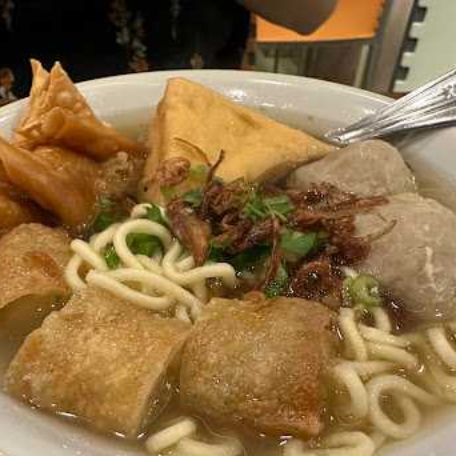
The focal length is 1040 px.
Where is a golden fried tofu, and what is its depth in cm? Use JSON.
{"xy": [224, 131], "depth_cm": 33.5}
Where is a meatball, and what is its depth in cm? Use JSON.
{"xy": [359, 171], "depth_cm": 32.4}
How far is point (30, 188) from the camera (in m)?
0.304
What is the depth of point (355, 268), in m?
0.298
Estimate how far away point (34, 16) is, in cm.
41.8
